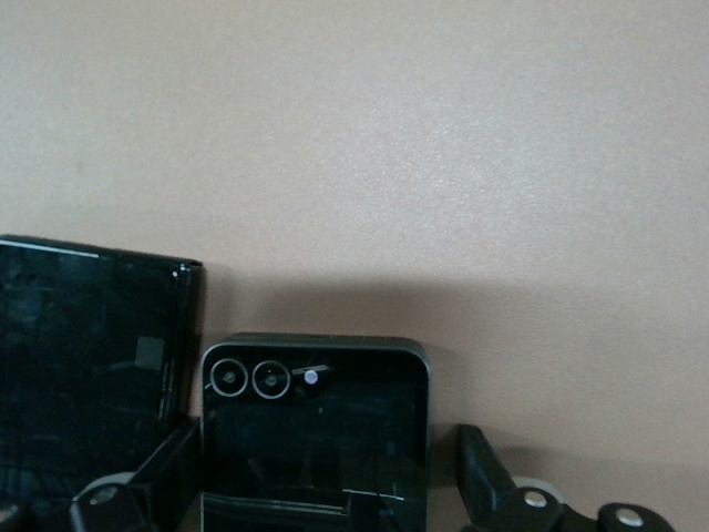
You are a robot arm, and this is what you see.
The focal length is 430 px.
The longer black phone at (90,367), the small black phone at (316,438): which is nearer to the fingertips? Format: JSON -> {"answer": "small black phone"}
